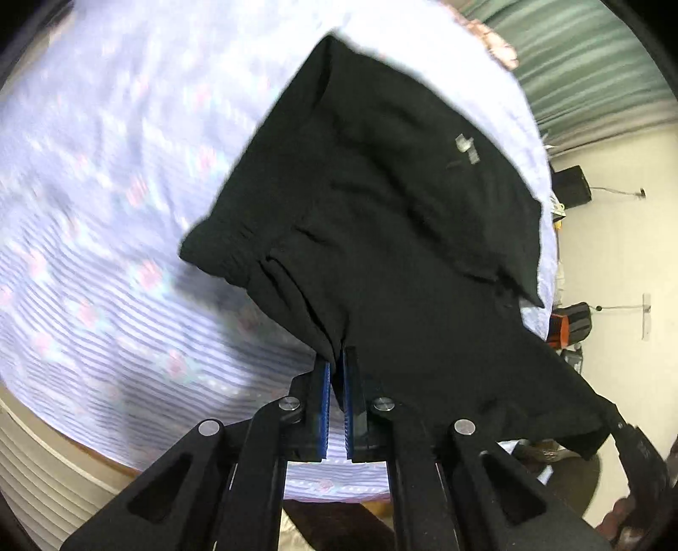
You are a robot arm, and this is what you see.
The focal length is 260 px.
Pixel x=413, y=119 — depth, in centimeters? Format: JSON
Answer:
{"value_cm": 25.9}
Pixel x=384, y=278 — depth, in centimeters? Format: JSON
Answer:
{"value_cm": 22.0}
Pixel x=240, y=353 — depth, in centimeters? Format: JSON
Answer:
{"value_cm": 18.5}
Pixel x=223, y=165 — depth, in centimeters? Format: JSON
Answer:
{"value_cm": 18.3}
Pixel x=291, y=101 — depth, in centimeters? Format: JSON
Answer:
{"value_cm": 20.2}
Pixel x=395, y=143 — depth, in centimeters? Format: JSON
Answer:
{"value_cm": 23.7}
